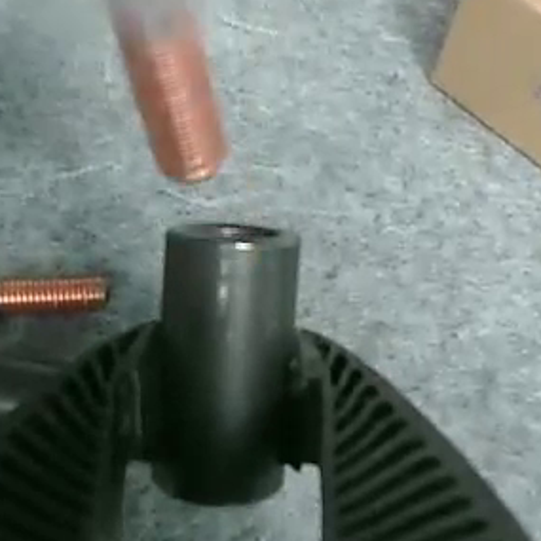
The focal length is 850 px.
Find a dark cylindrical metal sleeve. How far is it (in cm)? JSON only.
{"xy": [228, 331], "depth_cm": 11.3}
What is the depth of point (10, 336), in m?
0.215
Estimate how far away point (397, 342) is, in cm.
22.5
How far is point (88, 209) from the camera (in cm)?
24.1
